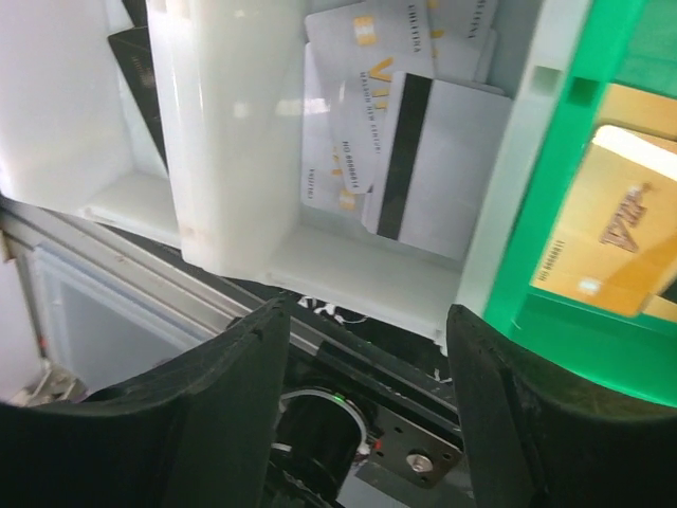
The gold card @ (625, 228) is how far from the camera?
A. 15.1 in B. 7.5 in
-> B
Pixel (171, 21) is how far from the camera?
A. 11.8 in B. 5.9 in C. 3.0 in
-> B
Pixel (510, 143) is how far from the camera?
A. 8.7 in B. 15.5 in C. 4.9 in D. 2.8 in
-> C
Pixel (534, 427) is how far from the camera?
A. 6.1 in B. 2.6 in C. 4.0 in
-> B
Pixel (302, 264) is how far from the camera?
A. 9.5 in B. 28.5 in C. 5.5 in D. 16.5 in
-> A
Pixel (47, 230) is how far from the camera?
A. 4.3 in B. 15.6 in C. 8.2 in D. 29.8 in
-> B
